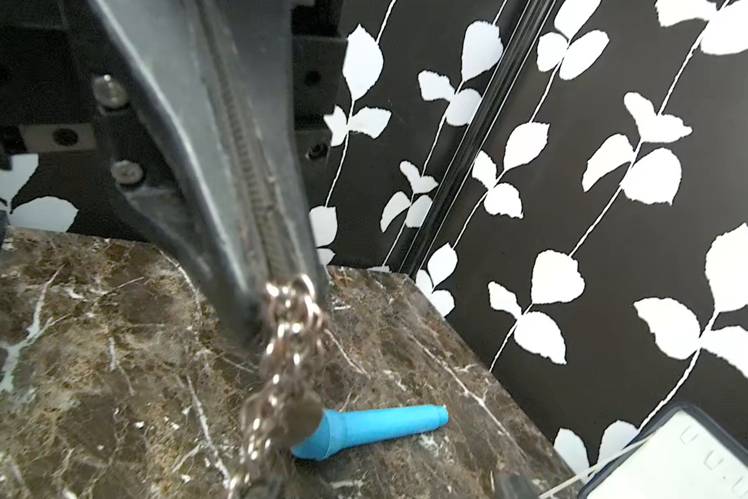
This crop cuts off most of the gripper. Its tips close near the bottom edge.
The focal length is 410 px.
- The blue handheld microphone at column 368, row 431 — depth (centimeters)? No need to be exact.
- 46 cm
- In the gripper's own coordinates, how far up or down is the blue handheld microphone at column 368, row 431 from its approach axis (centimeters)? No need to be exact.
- 28 cm down
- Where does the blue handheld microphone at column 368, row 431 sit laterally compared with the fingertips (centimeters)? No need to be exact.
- 2 cm to the left
